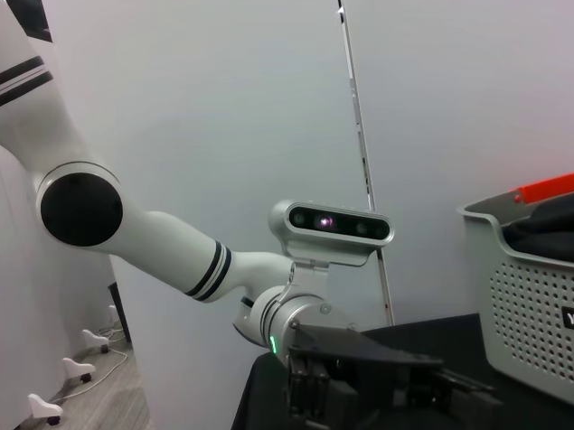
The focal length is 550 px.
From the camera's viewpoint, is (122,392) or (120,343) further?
(120,343)

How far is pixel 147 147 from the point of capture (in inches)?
30.62

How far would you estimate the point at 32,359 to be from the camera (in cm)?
253.9

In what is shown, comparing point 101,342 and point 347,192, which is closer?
point 347,192

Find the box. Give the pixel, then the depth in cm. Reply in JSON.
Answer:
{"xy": [531, 305], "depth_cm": 54.8}

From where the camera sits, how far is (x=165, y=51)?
74.8 centimetres

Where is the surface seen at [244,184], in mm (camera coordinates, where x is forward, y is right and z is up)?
(778, -60, 43)

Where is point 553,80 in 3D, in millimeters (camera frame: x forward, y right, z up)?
(732, 355, 179)

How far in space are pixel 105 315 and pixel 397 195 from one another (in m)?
3.139

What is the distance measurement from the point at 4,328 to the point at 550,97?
2.348 m

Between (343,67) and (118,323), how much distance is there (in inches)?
125.37

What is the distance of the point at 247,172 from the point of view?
774mm

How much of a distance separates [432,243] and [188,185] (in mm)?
358

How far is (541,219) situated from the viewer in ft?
1.805

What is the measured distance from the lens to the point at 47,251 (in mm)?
2921

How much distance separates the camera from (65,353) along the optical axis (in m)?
2.908

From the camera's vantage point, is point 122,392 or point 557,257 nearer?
point 557,257

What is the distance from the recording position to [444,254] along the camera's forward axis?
30.78 inches
